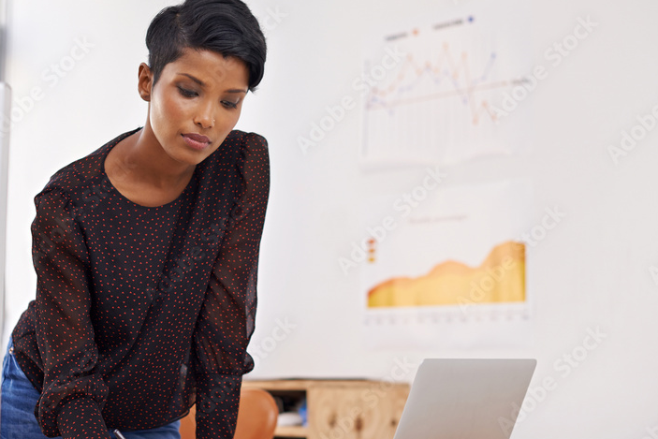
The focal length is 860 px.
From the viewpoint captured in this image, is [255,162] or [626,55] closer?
[255,162]

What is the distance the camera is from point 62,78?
167 inches

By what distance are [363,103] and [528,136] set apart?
2.23 ft

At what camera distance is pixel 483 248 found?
271 cm

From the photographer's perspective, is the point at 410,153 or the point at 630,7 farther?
the point at 410,153

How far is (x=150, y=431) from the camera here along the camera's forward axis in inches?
53.3

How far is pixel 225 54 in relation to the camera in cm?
115

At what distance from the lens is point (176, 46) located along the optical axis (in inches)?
46.3

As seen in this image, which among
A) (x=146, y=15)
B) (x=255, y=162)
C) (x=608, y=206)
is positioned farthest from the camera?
(x=146, y=15)

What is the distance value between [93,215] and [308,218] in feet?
6.83

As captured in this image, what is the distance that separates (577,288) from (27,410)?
5.50 ft

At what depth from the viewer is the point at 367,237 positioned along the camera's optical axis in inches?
119

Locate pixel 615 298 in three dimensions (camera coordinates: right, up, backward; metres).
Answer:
(0.79, -0.22, -2.41)

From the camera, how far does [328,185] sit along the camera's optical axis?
3190mm

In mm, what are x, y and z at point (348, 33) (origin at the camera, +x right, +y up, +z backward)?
(71, 686, -3189)

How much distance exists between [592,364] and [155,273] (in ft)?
5.21

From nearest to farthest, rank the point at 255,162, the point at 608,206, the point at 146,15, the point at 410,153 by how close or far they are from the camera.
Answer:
the point at 255,162
the point at 608,206
the point at 410,153
the point at 146,15

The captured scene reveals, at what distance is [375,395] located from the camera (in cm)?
273

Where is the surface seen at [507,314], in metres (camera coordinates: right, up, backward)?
(0.54, -0.29, -2.63)

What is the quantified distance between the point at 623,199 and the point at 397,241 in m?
0.79

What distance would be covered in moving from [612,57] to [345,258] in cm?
113

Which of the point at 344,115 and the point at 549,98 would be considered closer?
the point at 549,98

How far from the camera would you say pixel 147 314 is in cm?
124
